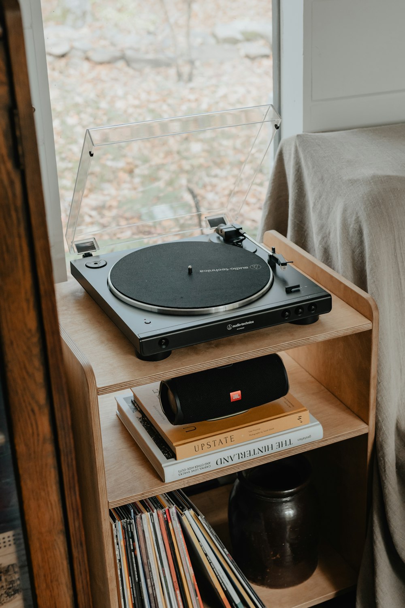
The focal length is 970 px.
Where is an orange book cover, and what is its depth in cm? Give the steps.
Position in the image: (220, 427)
Endpoints: (152, 423), (309, 420)
Apparent span = sqrt((309 - 152)**2 + (423 - 420)**2) = 157 px
True span ~ 27.5 cm
Distance = focal length * true span / apparent span = 970 * 27.5 / 157 = 169.9 cm
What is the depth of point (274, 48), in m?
2.15
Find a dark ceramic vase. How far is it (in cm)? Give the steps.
Position in the image: (275, 523)
Endpoints: (275, 462), (275, 587)
Apparent span = 587 - 462 = 125 px
True span ~ 23.8 cm
Distance = focal length * true span / apparent span = 970 * 23.8 / 125 = 184.7 cm
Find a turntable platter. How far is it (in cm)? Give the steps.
Position in the image: (189, 277)
Endpoints: (108, 278), (272, 276)
Apparent span = sqrt((272 - 108)**2 + (278 - 276)**2) = 164 px
True span ~ 28.7 cm
Distance = focal length * true span / apparent span = 970 * 28.7 / 164 = 169.8 cm
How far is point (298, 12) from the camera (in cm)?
202.8
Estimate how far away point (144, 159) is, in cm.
185.9
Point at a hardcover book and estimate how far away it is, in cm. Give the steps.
Position in the image: (212, 457)
Endpoints: (135, 441), (321, 437)
Apparent span = sqrt((321 - 135)**2 + (441 - 437)**2) = 186 px
True span ~ 32.3 cm
Distance = focal length * true span / apparent span = 970 * 32.3 / 186 = 168.4 cm
